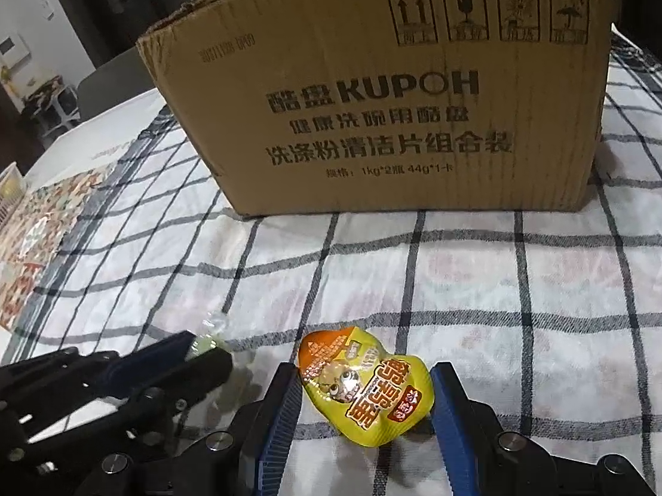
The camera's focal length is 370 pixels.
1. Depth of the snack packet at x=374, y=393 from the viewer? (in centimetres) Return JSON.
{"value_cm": 10.8}
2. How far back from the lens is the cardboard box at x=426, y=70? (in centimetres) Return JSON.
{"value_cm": 14.0}
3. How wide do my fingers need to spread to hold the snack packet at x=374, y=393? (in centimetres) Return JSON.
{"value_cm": 2.9}
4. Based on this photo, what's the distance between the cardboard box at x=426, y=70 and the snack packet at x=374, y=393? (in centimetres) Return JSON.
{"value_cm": 13.1}
